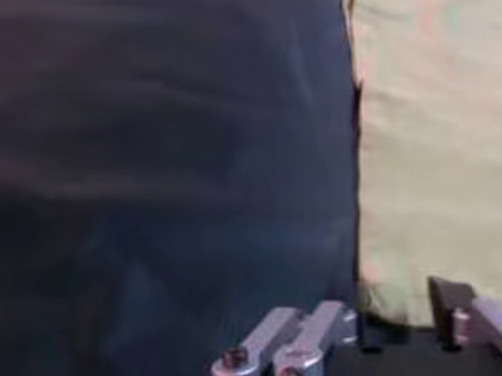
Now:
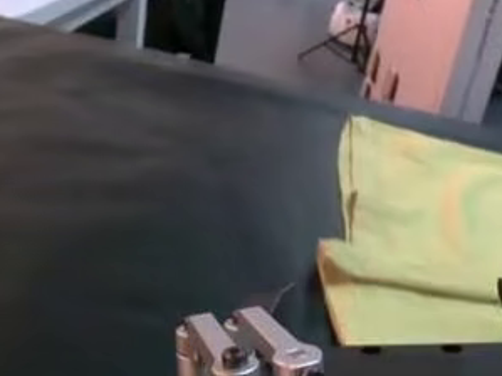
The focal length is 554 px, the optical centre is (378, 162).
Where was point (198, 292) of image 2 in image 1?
[207, 80]
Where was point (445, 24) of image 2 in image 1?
out of view
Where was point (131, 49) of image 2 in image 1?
out of view
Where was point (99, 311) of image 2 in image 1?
[129, 85]
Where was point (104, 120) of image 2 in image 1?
out of view
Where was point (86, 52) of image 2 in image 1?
out of view
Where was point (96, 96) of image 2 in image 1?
out of view
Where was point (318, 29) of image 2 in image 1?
out of view
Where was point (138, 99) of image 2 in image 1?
out of view
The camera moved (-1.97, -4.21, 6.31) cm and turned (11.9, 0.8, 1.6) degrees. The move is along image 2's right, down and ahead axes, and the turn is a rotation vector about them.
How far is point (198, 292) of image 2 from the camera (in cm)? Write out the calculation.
Same point in image 1: (207, 80)
Lens distortion: small
With the camera's turn undone = (207, 80) rotated by (-11.9, -0.8, -1.6) degrees = (199, 200)
Disparity in y = 200 - 292 = -92 px
Pixels from centre = 200 - 162 = 38 px
Depth = (focal length × move down - pixels from centre × move ahead) / disparity = (554 × (-4.21) - 38 × 6.31) / (-92) = (-2332.34 - 239.78) / (-92) = -2572.12 / (-92) = 28.0 cm
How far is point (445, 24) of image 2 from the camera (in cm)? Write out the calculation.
Same point in image 1: out of view, so can't triangulate
Depth ≈ 129.1 cm
